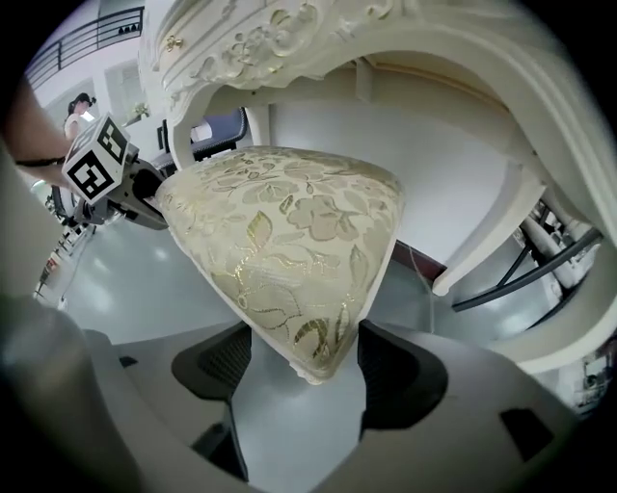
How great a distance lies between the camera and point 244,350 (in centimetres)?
7.3

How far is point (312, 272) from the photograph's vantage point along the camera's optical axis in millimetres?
102

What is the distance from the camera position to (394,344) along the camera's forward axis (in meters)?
0.052

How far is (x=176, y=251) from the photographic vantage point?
0.426 m

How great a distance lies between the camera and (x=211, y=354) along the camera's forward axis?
4.6 centimetres

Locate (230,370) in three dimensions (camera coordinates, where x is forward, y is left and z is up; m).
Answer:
(0.059, 0.041, -0.065)

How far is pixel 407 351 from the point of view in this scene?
1.74 inches

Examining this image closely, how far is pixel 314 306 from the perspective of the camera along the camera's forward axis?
9.3 cm

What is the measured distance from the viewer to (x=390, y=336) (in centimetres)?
5.9

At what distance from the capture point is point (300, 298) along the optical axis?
0.095 meters

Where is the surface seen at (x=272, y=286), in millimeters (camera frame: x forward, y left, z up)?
(98, 24, -26)

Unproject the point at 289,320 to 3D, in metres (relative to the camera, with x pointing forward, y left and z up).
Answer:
(0.089, 0.012, -0.047)
